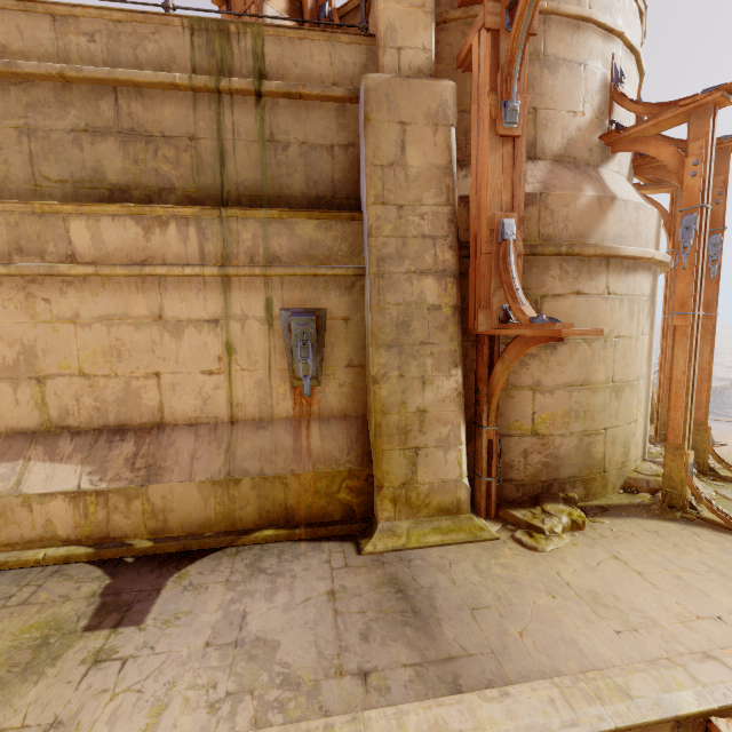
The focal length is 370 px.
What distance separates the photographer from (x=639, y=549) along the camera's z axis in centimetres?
391

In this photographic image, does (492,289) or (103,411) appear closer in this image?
(492,289)

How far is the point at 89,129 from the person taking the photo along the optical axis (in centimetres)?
409

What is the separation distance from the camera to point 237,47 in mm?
4230

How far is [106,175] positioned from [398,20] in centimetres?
382

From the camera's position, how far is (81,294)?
4.07 meters

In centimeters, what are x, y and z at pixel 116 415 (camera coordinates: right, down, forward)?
(-291, 58, 426)

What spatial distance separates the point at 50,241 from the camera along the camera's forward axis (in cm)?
398

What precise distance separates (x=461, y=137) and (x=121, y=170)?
13.6 ft

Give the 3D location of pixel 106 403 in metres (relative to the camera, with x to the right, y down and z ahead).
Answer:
(-2.99, 0.43, 4.23)

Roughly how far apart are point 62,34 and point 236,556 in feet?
19.5

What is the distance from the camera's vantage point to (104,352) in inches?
164

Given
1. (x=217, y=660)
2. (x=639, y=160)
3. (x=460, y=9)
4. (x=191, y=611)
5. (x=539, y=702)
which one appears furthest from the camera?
(x=639, y=160)

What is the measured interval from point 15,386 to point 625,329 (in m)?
7.49

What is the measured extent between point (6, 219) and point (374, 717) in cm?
562

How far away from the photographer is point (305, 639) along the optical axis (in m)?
2.86

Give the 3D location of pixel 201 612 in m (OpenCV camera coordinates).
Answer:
(-1.41, 2.12, 3.15)

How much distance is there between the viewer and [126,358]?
4211 millimetres

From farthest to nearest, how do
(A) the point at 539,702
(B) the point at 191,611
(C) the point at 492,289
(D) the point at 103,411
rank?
(D) the point at 103,411
(C) the point at 492,289
(B) the point at 191,611
(A) the point at 539,702

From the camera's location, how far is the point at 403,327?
4207 millimetres

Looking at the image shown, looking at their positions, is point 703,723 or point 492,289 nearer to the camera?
point 703,723

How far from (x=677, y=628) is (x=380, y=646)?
2.37m

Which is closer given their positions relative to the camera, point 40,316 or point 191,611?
point 191,611
